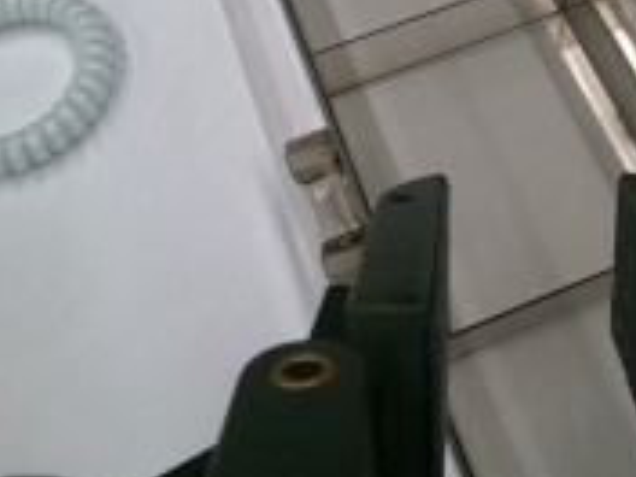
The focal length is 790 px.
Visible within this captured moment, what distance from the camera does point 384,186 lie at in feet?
0.603

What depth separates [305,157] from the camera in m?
0.171

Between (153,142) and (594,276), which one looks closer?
(594,276)

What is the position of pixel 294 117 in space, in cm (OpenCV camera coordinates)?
(-0.5, -3.0, 19.5)

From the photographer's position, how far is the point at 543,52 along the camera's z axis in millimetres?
189

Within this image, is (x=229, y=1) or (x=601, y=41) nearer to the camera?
(x=601, y=41)

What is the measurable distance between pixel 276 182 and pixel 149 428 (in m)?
0.059

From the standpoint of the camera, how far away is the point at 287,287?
0.179m

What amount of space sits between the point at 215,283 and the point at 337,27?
7.2cm

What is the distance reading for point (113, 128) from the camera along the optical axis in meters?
0.202

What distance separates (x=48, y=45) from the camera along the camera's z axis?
21.4 centimetres

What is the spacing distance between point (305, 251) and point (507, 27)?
77 mm

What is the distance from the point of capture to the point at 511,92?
187 mm

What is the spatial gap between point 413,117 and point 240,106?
0.043m

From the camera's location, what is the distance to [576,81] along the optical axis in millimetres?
184

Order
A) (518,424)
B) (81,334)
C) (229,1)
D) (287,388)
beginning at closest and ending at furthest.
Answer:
(287,388), (518,424), (81,334), (229,1)

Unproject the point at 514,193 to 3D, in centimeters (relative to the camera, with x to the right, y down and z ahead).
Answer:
(4.5, -1.0, 17.7)

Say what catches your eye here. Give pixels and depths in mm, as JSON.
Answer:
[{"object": "small latch", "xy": [327, 193], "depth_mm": 185}]
